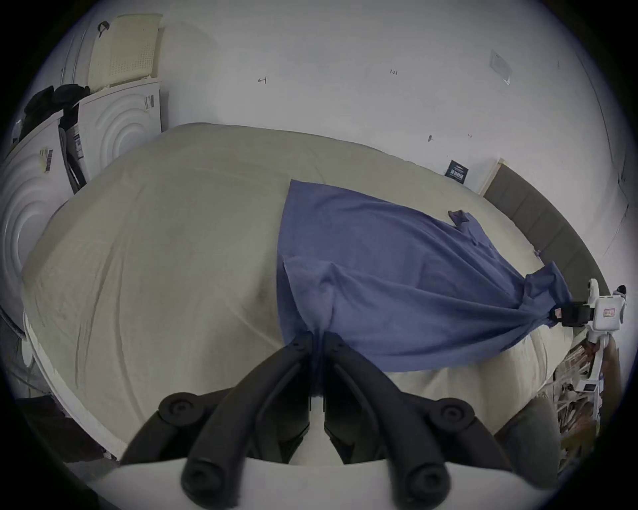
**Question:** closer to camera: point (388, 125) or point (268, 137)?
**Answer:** point (268, 137)

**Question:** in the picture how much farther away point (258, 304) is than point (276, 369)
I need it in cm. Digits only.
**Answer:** 12.1

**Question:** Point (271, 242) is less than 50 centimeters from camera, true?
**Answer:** yes

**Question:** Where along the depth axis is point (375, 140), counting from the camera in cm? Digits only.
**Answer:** 89.4

